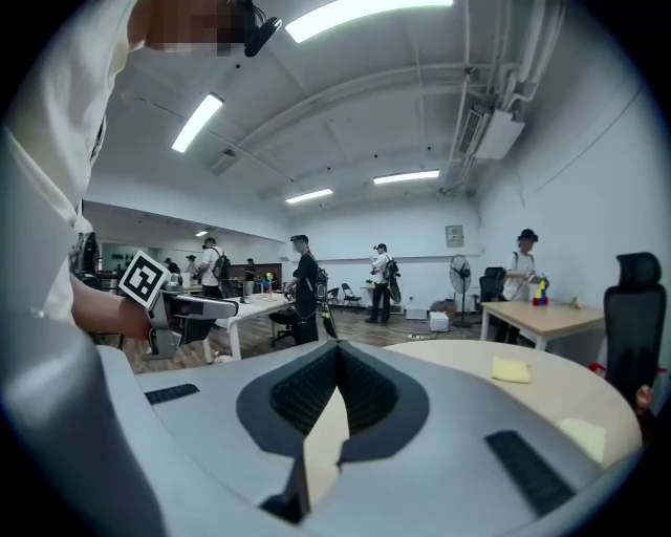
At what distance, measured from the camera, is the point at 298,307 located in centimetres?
172.0

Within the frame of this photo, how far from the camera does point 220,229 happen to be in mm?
3260

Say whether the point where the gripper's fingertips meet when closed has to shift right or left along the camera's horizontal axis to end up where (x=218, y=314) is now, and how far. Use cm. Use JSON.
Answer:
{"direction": "left", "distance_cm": 19.2}

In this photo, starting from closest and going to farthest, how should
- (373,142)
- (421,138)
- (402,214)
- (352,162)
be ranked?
(421,138), (373,142), (352,162), (402,214)

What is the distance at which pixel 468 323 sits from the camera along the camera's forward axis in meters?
2.439

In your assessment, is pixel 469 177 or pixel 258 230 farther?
pixel 258 230

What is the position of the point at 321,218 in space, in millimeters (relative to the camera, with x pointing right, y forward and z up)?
(-464, 4808, 1525)

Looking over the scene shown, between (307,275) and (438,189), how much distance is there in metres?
3.407

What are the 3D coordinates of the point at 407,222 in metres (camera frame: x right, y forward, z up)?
(1.809, 3.754, 1.136)

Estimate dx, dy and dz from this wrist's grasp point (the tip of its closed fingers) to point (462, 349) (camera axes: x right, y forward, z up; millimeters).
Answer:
(587, 456, -325)

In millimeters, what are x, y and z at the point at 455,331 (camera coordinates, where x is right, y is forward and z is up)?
(2086, 2274, -1129)

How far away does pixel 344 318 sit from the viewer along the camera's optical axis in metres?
3.534

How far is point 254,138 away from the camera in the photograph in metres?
2.148

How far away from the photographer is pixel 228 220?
10.741 feet

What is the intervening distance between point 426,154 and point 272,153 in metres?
3.011

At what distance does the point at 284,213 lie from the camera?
4972mm

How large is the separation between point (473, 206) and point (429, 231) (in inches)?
52.19

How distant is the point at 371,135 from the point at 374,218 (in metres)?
2.156

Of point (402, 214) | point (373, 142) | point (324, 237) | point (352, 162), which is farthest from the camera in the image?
point (324, 237)

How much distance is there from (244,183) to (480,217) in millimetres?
5820

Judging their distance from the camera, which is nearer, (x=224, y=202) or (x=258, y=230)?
(x=224, y=202)

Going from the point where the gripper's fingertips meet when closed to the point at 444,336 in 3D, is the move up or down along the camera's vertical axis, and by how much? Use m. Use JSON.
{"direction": "down", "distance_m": 1.076}

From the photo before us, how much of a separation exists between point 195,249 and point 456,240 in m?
8.038

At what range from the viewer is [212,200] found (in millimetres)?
2852

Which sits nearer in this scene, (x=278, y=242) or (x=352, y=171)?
(x=352, y=171)

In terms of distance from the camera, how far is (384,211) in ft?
13.142

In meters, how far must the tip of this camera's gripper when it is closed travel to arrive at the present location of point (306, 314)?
1.689
